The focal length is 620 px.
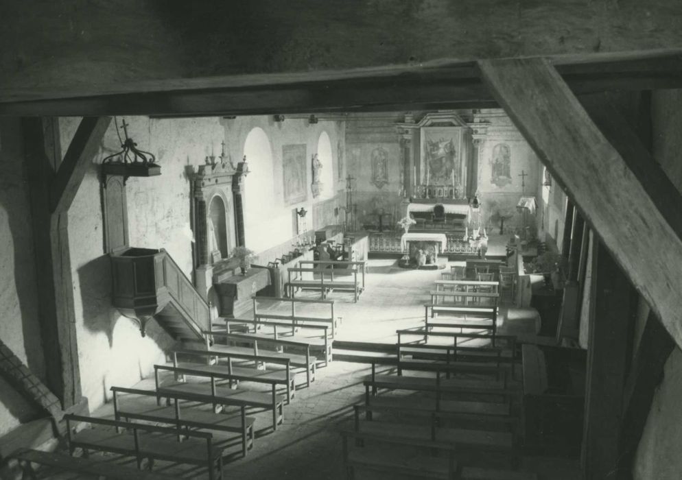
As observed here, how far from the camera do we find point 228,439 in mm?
7773

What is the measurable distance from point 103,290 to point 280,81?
293 inches

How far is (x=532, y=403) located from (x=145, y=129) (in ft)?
24.9

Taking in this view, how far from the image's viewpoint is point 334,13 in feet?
8.02

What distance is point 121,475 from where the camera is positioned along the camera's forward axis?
6.03 meters

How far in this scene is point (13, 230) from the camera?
7.67 meters

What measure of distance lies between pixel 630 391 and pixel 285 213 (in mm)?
13346

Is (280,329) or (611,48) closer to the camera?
(611,48)

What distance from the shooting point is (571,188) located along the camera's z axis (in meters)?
2.11

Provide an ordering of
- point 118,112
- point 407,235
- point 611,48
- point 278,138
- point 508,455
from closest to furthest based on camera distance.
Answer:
point 611,48 < point 118,112 < point 508,455 < point 278,138 < point 407,235

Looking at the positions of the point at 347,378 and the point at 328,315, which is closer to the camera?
the point at 347,378

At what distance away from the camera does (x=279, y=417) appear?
8648 millimetres

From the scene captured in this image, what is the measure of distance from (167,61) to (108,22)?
330mm

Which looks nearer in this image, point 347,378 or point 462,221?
point 347,378

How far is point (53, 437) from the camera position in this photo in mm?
8016

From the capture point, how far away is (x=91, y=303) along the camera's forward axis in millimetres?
9219

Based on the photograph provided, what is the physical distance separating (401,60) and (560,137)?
26.5 inches

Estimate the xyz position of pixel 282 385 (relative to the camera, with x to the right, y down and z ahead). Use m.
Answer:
(-0.94, 2.33, 9.91)

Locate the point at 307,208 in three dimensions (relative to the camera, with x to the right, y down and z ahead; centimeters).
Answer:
(-106, -99, 1961)

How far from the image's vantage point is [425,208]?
74.3 feet

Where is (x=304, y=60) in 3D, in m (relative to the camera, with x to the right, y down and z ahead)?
(-0.15, -0.73, 2.50)

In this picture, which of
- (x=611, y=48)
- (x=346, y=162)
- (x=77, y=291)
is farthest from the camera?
(x=346, y=162)

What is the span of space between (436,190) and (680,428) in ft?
64.0
